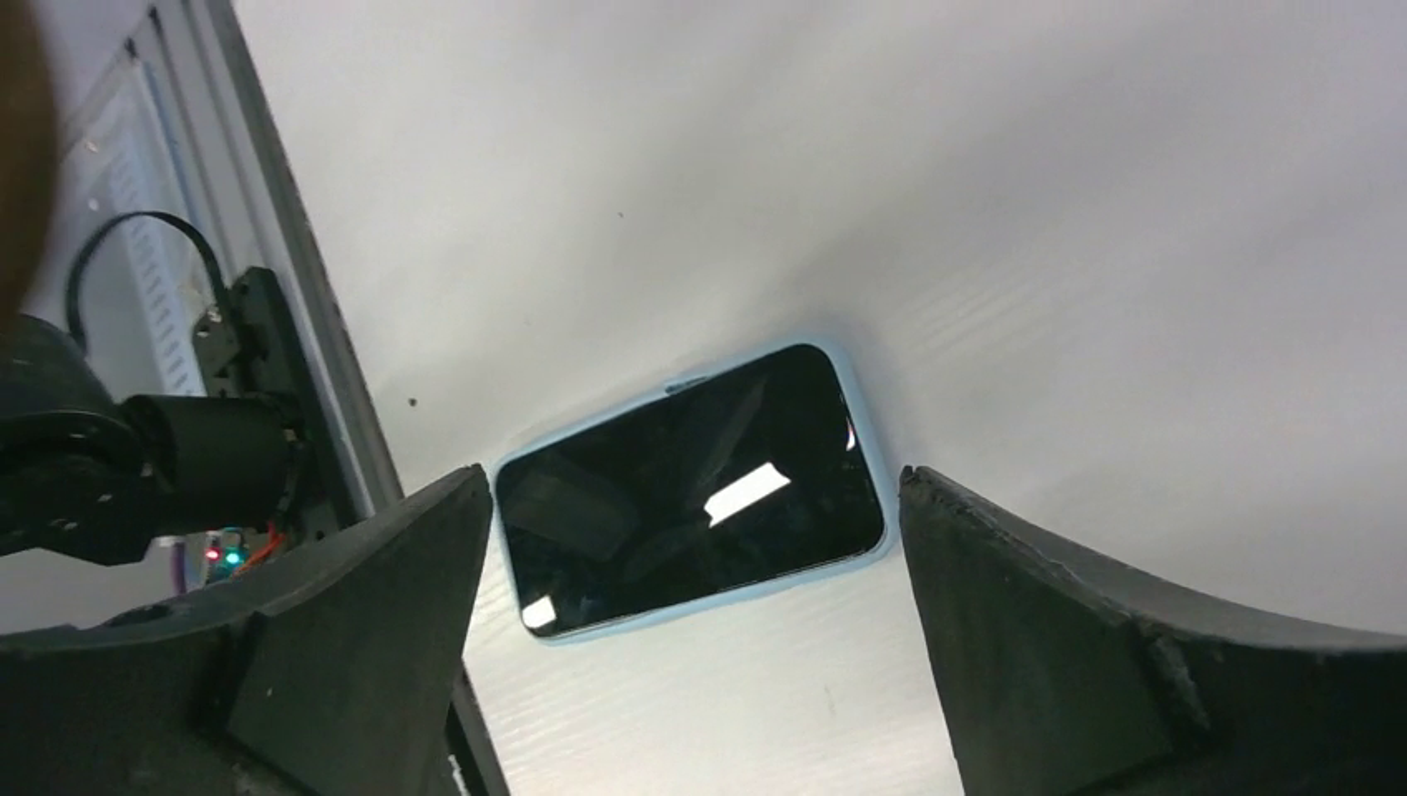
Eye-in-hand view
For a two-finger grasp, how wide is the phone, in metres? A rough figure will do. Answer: 0.08m.
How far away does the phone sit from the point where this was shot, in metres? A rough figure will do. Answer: 0.24m.
